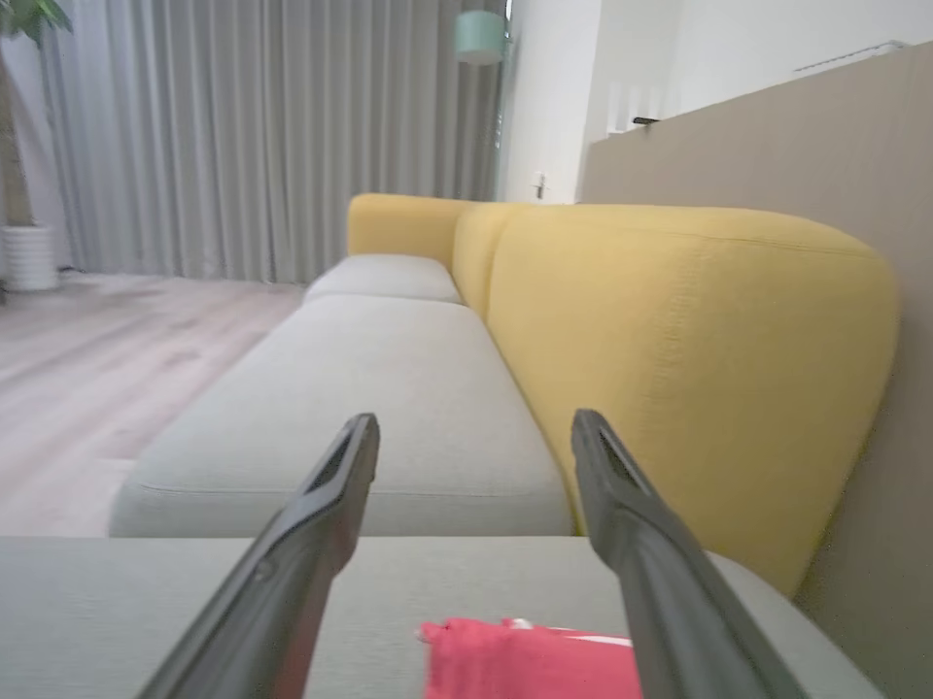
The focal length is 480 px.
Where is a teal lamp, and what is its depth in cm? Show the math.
Location: (478, 25)
Opposite edges: (455, 38), (505, 38)
Apparent span = 505 - 455 = 50 px
Real span ≈ 28.6 cm
Distance = focal length · real span / apparent span = 480 · 28.6 / 50 = 274.6 cm
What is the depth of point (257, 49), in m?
2.993
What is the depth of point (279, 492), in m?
0.543
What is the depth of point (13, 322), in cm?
212.3
